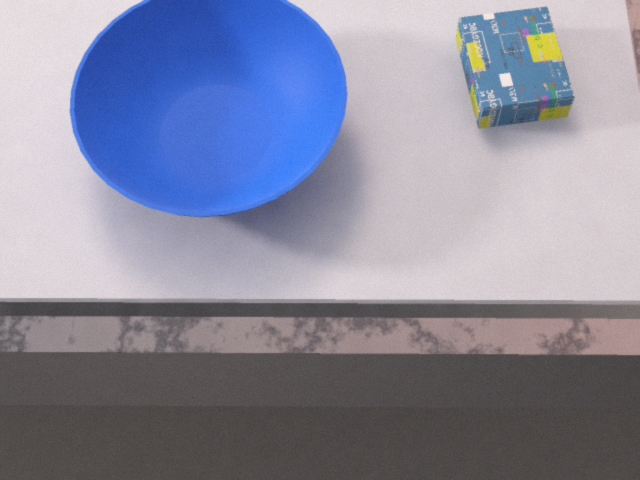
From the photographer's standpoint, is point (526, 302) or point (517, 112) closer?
point (526, 302)

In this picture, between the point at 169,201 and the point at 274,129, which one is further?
the point at 274,129

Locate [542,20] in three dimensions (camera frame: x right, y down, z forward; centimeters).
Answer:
(16.1, -15.9, 73.8)

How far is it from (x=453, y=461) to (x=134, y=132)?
0.384 m

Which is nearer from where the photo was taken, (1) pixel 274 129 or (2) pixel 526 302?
(2) pixel 526 302

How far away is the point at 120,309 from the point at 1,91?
0.639 feet

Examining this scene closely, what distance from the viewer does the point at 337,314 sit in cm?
69.3

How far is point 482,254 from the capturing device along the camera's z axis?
68.7 cm

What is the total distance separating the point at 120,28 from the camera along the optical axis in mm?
714

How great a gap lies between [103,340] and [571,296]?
2.562ft

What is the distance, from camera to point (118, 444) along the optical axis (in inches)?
16.22

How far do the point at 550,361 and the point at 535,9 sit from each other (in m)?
0.437

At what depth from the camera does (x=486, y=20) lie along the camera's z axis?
739mm

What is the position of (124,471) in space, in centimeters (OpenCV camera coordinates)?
(-8.7, 10.4, 45.5)

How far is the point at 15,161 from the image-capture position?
72.3 centimetres

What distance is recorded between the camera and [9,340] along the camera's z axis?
1.310 meters

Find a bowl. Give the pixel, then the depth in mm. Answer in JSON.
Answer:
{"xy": [208, 103], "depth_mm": 737}

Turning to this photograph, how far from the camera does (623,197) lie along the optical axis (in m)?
0.704
